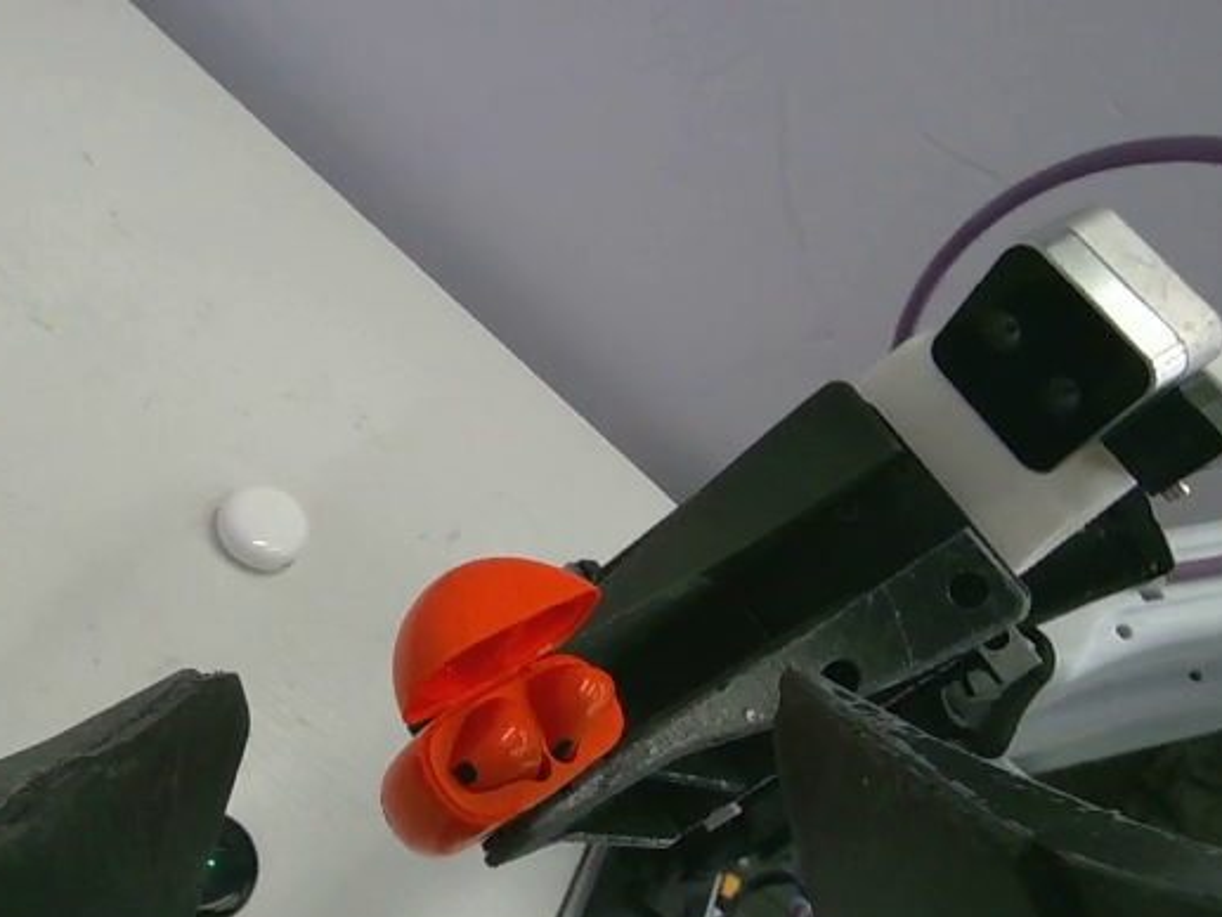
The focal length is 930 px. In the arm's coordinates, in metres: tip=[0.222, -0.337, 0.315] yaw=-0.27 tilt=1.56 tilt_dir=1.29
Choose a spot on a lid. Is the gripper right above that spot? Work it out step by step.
Lid: pixel (490, 615)
Spot straight below the gripper: (486, 699)
Error right in the picture ≈ -0.004 m
Error up in the picture ≈ 0.011 m
Picture right, in the arm's axes = (cos(yaw), sin(yaw)) = (cos(-0.27), sin(-0.27)) = (0.964, -0.267)
Picture up, in the arm's axes = (-sin(yaw), cos(yaw)) = (0.267, 0.964)
Move = error right * picture right + error up * picture up = -0.004 * (0.964, -0.267) + 0.011 * (0.267, 0.964) = (-0.001, 0.012) m
New position = tip + move = (0.222, -0.337) + (-0.001, 0.012) = (0.221, -0.325) m
Length of the move = sqrt((-0.001)^2 + 0.012^2) = 0.012 m
Lined up (within 0.02 m)? 0.012 < 0.02, so yes
